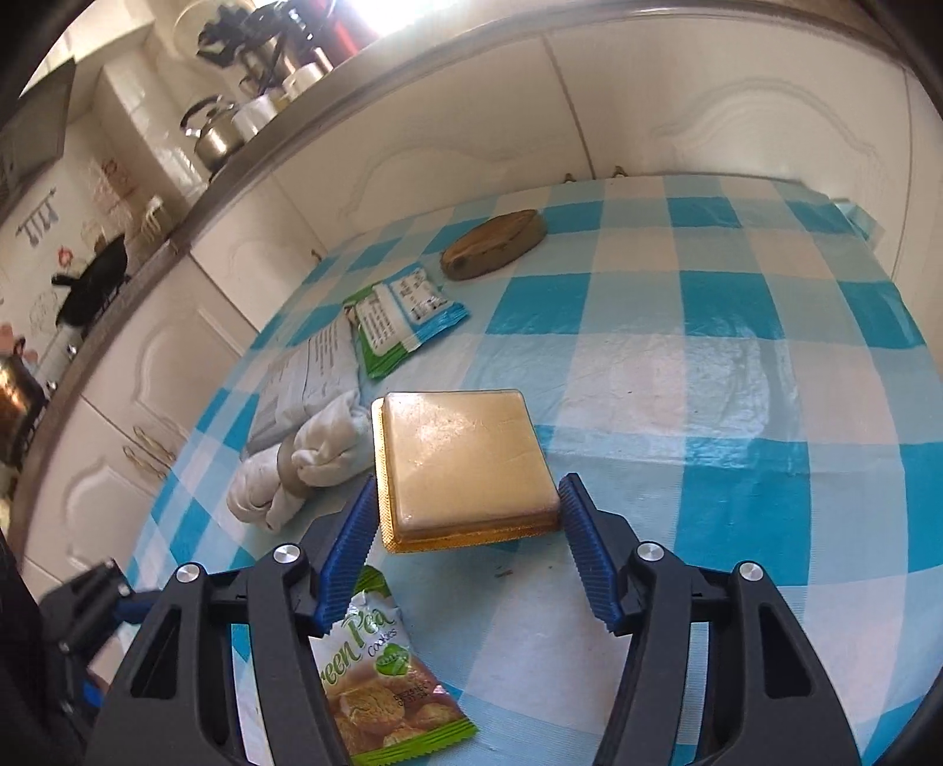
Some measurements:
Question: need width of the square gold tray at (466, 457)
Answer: ~0.056 m

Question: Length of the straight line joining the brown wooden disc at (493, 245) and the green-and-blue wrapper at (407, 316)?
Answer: ~0.081 m

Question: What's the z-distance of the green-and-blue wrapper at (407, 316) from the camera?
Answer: ~0.229 m

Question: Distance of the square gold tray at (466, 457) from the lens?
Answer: ~0.119 m

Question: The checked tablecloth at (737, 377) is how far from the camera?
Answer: ~0.129 m

